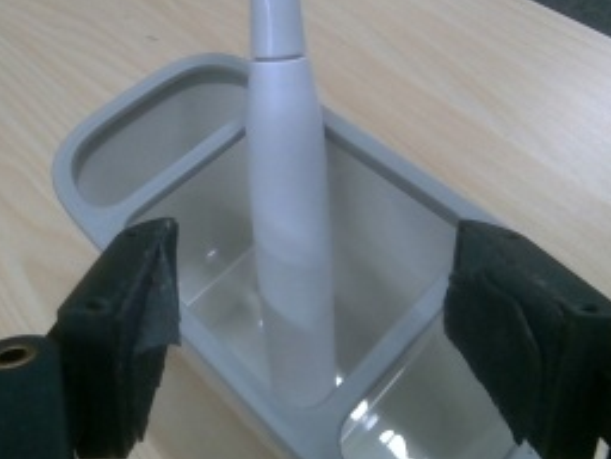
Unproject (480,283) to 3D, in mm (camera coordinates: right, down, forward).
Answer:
(29, 9, 90)

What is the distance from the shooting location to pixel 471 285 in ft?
0.30

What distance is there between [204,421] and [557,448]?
174 mm

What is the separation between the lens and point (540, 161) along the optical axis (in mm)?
294

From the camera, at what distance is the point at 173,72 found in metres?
0.17

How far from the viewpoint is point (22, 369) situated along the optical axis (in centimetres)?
6.0

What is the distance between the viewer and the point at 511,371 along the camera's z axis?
0.08m

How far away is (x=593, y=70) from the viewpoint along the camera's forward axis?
331 millimetres

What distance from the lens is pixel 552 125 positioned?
1.007 feet

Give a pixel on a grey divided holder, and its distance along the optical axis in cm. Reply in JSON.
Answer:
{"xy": [120, 137], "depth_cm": 16.5}

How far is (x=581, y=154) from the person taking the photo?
0.975 feet

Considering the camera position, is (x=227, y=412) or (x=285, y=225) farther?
(x=227, y=412)

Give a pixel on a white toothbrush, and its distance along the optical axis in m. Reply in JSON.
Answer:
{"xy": [289, 209], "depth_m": 0.153}

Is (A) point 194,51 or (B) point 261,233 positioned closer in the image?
(B) point 261,233

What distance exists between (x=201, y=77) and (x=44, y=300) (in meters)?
0.15

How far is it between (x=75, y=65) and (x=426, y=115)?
22.8cm

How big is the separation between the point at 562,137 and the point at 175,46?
24.5cm

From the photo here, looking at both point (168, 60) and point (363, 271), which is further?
point (168, 60)

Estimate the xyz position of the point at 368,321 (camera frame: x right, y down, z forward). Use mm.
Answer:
(24, 36, 207)
